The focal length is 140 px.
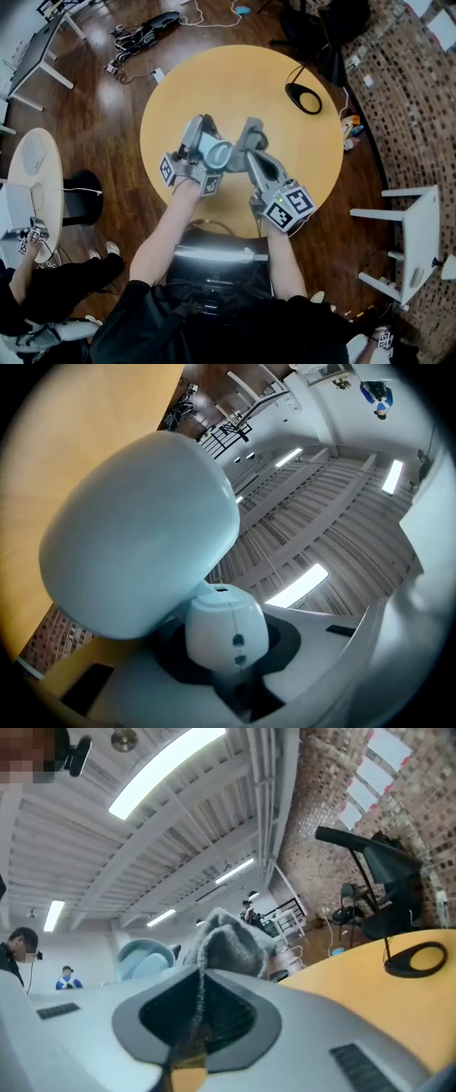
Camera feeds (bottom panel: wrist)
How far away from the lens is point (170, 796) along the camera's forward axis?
1382 mm

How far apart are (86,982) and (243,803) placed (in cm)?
550.1

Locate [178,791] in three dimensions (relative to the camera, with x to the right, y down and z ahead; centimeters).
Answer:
(-60.0, -159.5, 136.1)

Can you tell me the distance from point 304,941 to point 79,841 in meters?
4.631

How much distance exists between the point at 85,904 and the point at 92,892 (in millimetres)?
433

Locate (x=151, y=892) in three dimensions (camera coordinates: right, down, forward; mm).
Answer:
(-2044, -450, 3325)

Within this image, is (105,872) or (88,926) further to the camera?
(88,926)

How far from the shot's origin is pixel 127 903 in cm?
329.6

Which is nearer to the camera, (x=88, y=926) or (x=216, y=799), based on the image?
(x=216, y=799)

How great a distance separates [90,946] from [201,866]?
12.560 ft

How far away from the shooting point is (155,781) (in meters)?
0.716

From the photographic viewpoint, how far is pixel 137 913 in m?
3.486

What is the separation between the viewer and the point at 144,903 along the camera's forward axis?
340.9cm

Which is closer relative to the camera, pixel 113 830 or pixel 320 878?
pixel 113 830

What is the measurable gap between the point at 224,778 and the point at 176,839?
4.511ft

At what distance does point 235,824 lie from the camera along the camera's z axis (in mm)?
2686

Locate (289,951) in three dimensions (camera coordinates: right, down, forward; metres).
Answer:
(1.401, 0.949, 3.050)

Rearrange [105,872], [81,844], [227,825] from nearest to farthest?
[81,844] < [105,872] < [227,825]

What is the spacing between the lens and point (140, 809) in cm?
130.6

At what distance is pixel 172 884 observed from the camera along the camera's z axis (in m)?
3.195

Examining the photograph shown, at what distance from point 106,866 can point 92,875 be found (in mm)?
388

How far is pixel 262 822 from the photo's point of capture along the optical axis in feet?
7.907

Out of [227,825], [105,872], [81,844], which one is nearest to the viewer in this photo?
[81,844]
